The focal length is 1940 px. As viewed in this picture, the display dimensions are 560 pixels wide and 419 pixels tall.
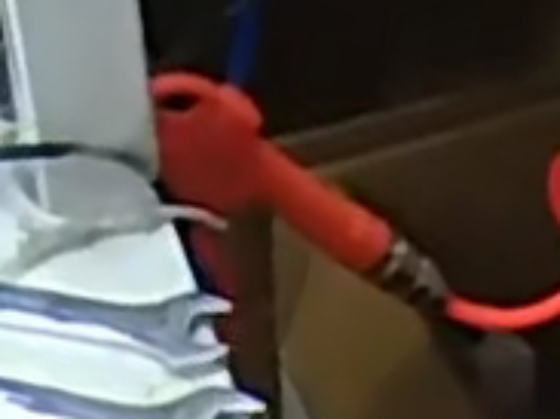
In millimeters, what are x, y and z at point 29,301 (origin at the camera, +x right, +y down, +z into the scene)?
(-81, 29, 636)

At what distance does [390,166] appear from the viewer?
46.38 inches

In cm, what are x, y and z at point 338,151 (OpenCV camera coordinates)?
(3.5, -3.5, 117.1)

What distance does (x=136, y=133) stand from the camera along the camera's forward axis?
2.112ft

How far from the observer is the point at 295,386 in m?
1.208

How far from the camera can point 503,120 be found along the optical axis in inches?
45.63

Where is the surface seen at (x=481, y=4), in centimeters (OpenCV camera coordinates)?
(14.1, -14.4, 134.9)

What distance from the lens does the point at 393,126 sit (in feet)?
3.808

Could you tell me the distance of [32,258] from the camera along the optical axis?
2.106 ft

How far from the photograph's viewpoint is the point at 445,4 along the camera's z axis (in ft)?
4.441

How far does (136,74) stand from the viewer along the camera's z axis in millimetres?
630

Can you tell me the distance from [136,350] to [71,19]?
10.6 centimetres

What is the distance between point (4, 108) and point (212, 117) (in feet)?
0.298

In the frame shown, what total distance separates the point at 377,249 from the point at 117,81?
0.598ft

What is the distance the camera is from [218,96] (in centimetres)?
70.7
